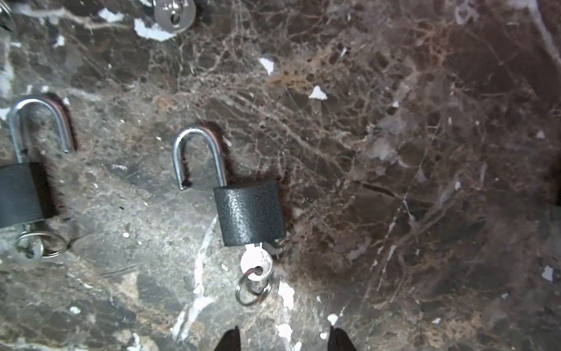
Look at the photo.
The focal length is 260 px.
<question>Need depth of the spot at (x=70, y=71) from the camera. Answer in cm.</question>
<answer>13.5</answer>
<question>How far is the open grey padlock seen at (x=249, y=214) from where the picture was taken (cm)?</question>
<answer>12.5</answer>
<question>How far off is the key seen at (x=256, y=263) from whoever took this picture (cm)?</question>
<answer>13.6</answer>
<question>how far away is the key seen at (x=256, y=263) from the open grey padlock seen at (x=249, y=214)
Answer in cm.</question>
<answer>2.9</answer>
